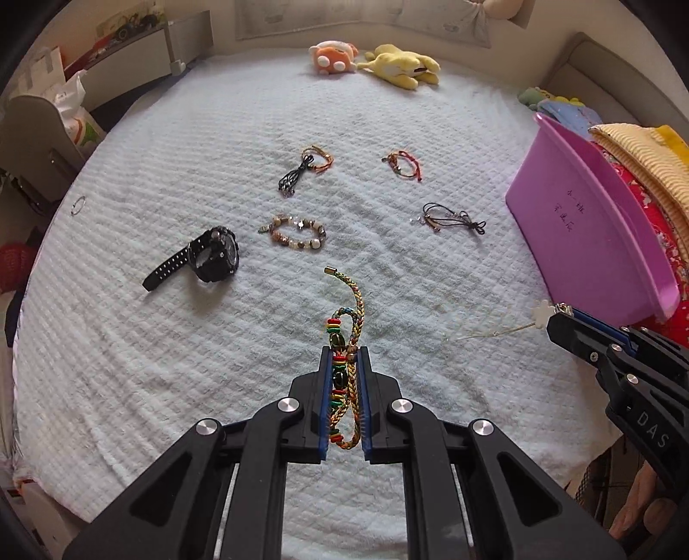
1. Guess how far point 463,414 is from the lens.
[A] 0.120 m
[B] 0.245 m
[B]
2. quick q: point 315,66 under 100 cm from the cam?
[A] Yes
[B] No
[A]
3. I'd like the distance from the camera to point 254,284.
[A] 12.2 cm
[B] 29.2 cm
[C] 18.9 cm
[B]
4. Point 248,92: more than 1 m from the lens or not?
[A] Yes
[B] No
[B]
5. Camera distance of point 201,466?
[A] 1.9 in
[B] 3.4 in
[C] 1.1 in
[A]
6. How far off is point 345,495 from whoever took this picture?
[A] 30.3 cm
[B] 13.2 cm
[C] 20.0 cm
[C]
